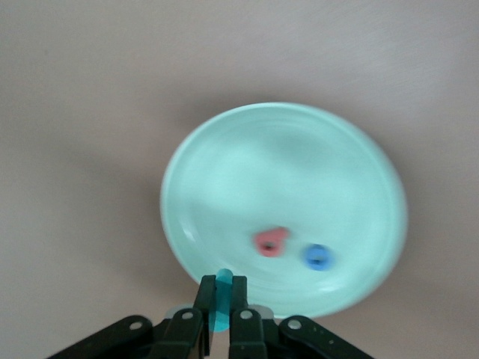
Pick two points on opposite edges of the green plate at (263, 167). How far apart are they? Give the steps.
Actual span ≈ 21.5 cm
Edge pixels: (173, 157), (398, 256)
Span in the image = √((398 − 173)² + (256 − 157)²) = 246 px
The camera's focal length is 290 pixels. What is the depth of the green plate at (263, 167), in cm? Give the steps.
Distance = focal length × actual span / span in the image = 290 × 21.5 / 246 = 25.3 cm
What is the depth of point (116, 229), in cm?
31.5
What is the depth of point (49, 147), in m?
0.30
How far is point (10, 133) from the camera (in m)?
0.30
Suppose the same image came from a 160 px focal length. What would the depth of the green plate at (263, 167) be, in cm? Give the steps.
Distance = focal length × actual span / span in the image = 160 × 21.5 / 246 = 14.0 cm
